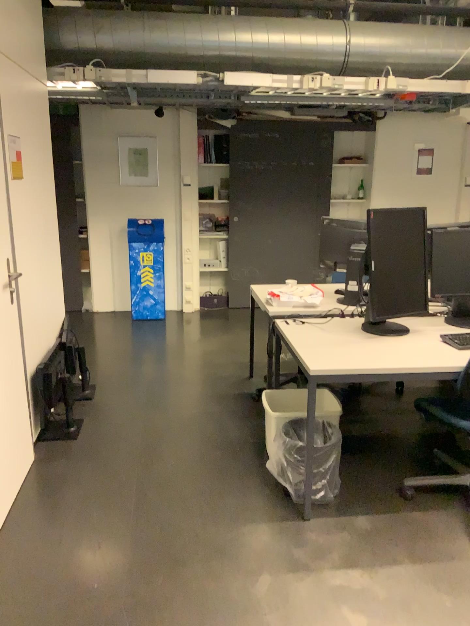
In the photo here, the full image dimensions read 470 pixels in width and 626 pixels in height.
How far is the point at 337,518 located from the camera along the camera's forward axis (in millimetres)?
2381

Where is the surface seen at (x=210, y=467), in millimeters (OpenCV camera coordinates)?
(-127, 868, 2805)

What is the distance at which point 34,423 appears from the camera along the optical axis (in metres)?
2.82

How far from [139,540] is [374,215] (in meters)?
1.86

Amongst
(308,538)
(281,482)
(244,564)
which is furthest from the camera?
(281,482)

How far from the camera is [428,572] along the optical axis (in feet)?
6.78

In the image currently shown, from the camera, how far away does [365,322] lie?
281 centimetres

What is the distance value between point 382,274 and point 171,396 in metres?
1.83

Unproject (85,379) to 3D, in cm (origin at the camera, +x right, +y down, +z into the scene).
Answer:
(-100, 49, 351)

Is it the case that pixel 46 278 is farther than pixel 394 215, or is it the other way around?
pixel 46 278

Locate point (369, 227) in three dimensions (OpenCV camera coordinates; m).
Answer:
(0.68, -0.39, 2.60)

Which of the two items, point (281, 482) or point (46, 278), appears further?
point (46, 278)

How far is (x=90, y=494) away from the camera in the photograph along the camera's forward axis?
255 centimetres

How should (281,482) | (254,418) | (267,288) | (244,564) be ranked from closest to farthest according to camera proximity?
(244,564) → (281,482) → (254,418) → (267,288)

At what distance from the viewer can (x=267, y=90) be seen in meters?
4.02

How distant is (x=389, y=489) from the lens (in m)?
2.62

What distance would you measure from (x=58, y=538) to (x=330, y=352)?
4.77ft

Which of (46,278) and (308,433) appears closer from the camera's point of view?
(308,433)

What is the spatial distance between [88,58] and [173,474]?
2870 millimetres

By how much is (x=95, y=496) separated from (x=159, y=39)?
3.08 metres

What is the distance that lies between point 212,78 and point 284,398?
2.45 m

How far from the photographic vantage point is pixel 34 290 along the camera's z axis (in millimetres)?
2842

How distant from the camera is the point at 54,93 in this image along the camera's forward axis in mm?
3555
